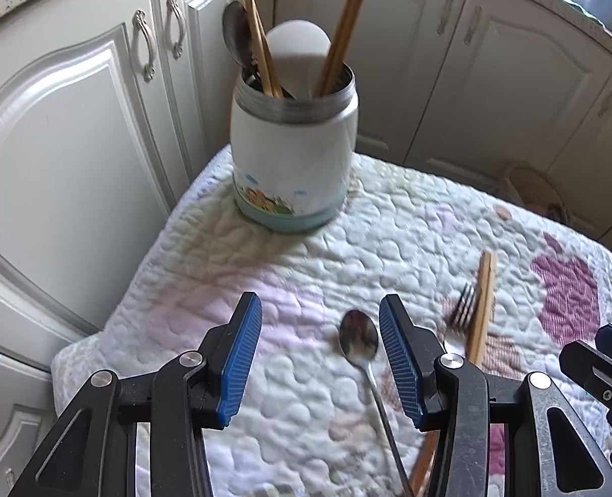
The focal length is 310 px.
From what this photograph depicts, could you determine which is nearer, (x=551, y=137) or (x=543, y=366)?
(x=543, y=366)

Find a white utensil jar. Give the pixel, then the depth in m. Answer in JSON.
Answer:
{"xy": [293, 156], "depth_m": 0.200}

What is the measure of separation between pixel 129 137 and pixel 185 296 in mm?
284

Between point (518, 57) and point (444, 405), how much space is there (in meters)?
0.833

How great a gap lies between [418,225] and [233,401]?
0.816ft

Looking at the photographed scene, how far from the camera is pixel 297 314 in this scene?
0.232m

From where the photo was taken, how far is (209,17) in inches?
16.29

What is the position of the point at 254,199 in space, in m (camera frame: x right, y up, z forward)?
(-0.041, 0.039, 0.245)

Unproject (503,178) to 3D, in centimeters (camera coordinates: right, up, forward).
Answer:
(55.0, 18.9, 72.4)

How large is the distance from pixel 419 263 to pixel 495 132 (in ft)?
2.404

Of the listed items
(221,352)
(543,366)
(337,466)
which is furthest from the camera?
(543,366)

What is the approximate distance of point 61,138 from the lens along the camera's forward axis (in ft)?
0.819

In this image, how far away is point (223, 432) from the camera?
7.20 inches

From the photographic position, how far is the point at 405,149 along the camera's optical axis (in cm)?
90.5

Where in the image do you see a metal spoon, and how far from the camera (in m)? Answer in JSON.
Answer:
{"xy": [364, 352], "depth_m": 0.218}

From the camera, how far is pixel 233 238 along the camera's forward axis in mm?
263

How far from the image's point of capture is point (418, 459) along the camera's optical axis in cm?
17.6

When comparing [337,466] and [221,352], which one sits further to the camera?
[337,466]

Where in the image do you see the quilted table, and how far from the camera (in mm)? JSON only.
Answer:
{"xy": [273, 281], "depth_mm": 245}

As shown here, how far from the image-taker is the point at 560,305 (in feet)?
0.808
